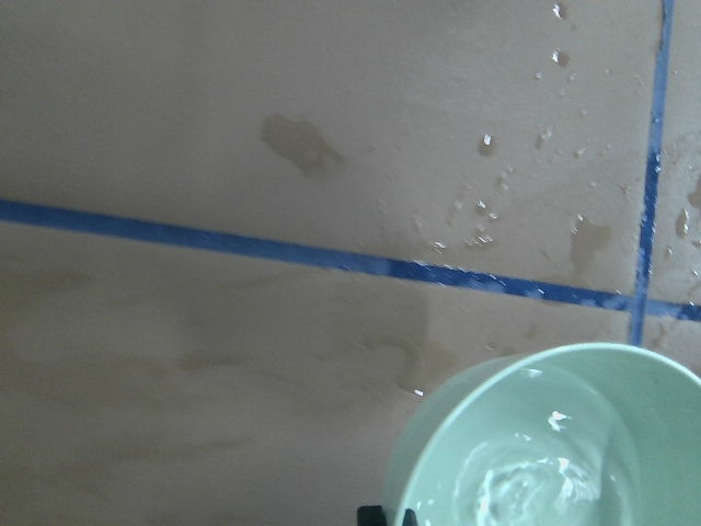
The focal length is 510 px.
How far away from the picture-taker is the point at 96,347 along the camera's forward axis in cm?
23.1

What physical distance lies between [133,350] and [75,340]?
0.98 inches

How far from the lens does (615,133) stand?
30.7 centimetres

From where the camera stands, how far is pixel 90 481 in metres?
0.23

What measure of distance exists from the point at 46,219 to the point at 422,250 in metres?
0.18

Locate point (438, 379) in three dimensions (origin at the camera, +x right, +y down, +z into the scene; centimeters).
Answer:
(4.7, 6.1, 27.4)

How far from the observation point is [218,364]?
0.24 m

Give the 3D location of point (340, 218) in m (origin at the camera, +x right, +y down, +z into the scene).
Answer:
(-0.006, -0.024, 0.262)

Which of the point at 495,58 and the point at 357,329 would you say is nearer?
the point at 357,329

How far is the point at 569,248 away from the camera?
297mm

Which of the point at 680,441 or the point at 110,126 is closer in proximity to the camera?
the point at 680,441

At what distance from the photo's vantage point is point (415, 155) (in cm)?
27.3

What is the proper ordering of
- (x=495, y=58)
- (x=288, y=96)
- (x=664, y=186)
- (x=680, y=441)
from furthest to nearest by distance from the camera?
(x=664, y=186) > (x=495, y=58) > (x=288, y=96) > (x=680, y=441)

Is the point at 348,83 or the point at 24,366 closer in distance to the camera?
the point at 24,366

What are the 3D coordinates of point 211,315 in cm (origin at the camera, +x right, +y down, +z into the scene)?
(-6.7, 2.4, 24.4)

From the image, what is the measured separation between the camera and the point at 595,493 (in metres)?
0.21

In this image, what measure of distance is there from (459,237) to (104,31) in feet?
0.66

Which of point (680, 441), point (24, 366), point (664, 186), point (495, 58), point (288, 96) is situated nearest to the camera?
point (680, 441)

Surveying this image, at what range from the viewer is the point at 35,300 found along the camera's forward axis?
22.5cm

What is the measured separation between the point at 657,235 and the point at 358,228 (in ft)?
0.63

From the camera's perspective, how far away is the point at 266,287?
0.824ft

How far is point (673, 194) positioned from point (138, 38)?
31.7cm
